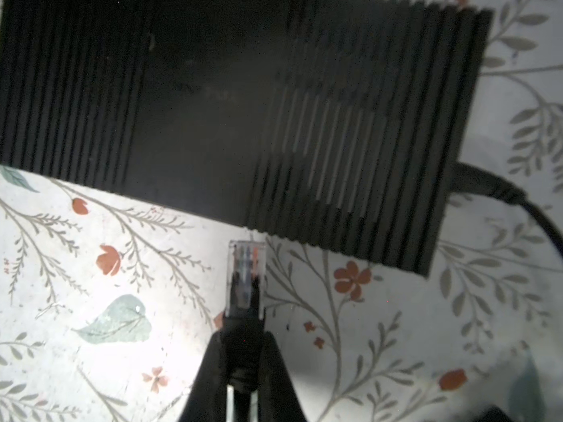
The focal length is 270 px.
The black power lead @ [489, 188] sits 9.9 cm from the camera.
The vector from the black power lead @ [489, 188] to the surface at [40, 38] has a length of 17.2 cm.
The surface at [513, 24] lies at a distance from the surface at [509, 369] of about 11.0 cm.
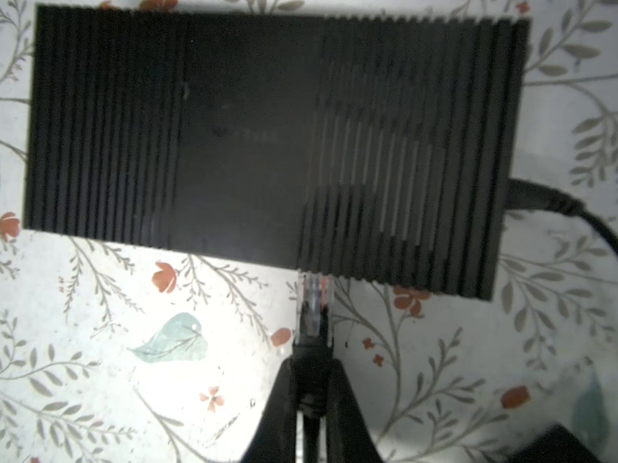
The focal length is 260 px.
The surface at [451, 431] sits 9.4 cm from the camera.
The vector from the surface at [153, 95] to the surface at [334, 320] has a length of 9.3 cm.
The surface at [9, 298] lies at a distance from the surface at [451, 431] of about 19.1 cm.
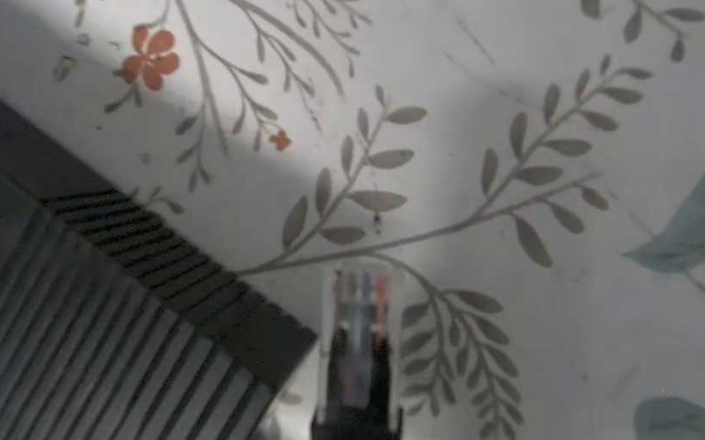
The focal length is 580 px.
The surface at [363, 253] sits 11.7 cm from the camera.
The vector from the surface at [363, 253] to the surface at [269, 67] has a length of 4.1 cm.
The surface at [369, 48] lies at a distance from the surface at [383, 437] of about 6.7 cm.
